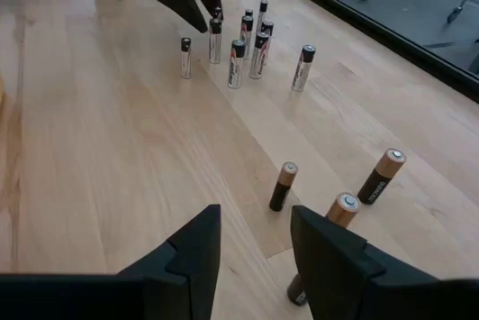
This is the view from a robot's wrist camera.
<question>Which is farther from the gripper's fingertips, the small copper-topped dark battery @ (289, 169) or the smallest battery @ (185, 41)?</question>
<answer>smallest battery</answer>
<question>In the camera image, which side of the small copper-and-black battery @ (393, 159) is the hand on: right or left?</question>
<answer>left</answer>
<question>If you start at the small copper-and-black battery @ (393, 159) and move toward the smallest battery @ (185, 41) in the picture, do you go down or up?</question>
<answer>up</answer>
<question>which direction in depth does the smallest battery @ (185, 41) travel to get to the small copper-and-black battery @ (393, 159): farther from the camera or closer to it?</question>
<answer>closer</answer>
